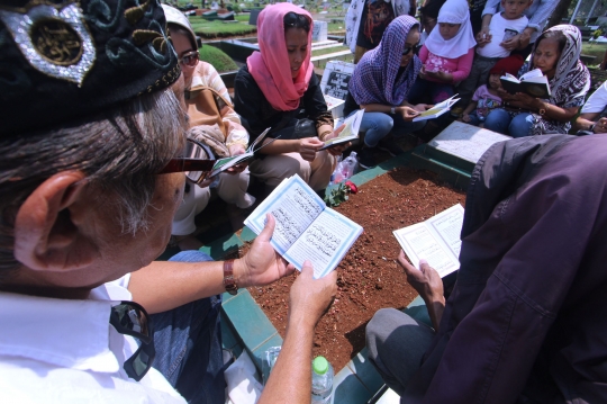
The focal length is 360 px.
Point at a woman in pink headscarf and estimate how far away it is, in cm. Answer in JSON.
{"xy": [286, 101], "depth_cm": 164.1}
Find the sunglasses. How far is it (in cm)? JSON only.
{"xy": [137, 330], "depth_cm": 69.2}
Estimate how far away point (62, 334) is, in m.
0.536
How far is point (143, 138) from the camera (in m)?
0.493
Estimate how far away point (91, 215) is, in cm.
50.2
